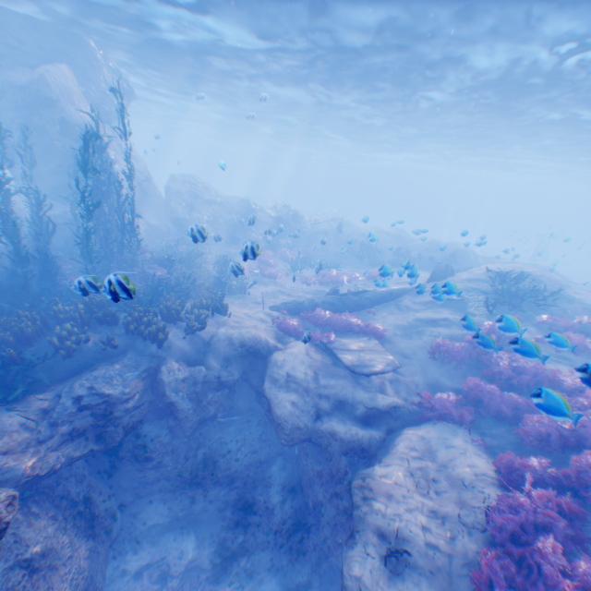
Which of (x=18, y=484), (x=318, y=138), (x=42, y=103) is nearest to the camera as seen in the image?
(x=18, y=484)

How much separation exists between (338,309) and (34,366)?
454 inches

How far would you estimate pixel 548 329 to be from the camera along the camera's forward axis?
1204 cm

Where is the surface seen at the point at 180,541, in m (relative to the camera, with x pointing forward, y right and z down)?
(9.69, -3.77, 8.07)

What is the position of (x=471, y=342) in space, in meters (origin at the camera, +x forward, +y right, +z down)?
(11.36, 6.76, 1.79)

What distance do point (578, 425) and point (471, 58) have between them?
654 inches

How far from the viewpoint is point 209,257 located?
64.9ft

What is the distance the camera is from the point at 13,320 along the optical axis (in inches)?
338

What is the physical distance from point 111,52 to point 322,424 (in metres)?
26.8

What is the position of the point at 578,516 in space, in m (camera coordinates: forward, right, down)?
(6.03, 5.78, 4.51)

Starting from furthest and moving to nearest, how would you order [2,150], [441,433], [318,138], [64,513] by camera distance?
[318,138], [2,150], [441,433], [64,513]

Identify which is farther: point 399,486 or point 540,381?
point 540,381

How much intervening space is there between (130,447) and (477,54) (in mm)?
21765

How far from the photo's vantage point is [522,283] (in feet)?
45.9

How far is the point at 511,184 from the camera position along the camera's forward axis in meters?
71.6

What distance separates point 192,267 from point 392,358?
11.9 metres

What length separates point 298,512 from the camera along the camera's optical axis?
33.9 ft

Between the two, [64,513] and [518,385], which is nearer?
[64,513]

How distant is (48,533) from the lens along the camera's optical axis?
636 centimetres

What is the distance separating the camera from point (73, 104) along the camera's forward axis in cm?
1642

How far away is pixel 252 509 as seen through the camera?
10977mm

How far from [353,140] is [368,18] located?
102ft

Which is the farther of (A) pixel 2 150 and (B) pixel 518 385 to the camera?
(A) pixel 2 150
